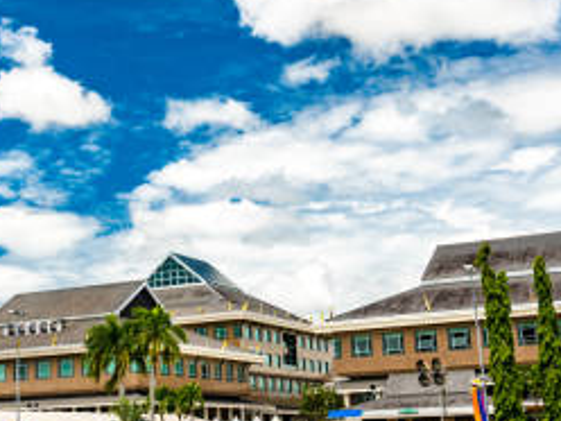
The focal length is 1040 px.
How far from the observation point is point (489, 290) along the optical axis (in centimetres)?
6212

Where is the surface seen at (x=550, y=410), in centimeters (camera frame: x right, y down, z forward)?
(1484, 1110, 5944)

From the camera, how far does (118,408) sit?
222 feet

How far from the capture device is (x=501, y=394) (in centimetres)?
5819

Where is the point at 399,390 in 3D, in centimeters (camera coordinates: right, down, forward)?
(873, 1340, 7871)

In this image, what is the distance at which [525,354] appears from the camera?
78.9 m

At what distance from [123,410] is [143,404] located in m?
9.45

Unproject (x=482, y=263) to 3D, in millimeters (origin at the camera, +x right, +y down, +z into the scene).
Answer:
(11589, 3092, 61774)

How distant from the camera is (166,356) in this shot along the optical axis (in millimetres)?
67717

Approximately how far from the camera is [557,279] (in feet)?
270

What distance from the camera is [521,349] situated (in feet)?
260

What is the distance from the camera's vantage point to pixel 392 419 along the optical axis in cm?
7603

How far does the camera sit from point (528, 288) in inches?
3222
